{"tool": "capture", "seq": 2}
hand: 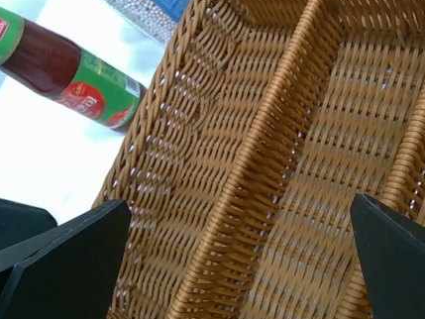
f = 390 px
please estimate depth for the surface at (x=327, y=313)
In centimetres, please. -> 21.9 cm.
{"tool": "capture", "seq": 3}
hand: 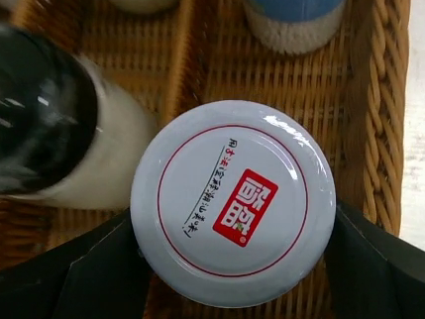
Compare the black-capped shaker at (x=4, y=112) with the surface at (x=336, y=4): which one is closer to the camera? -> The black-capped shaker at (x=4, y=112).
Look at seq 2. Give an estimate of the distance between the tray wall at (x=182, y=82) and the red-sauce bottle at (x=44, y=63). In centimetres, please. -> 10.7 cm.
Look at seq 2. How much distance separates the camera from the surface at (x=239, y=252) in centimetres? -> 24.1 cm.
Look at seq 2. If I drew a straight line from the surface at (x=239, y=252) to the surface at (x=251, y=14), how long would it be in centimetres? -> 18.5 cm.
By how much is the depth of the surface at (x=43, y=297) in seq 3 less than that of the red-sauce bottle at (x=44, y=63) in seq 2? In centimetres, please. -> 23.8 cm.
